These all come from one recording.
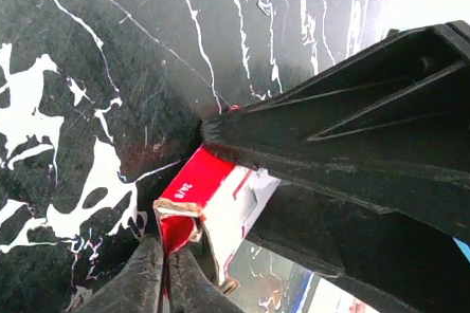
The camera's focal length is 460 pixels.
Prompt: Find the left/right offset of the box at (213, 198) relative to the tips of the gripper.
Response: 1.5 cm right

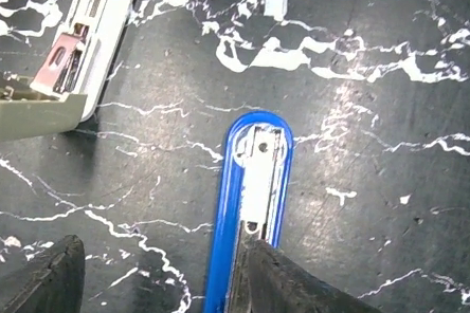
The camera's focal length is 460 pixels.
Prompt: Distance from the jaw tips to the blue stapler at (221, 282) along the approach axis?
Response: 3.5 cm

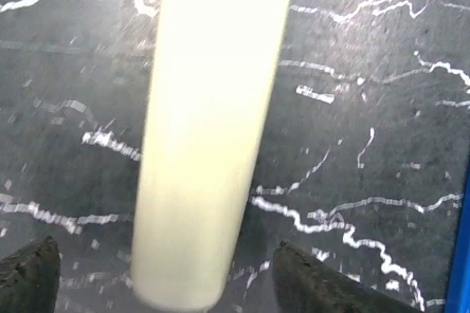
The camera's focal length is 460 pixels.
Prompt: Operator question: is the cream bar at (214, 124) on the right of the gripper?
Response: Yes

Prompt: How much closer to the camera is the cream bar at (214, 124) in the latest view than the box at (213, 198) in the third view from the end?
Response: 3.1 cm

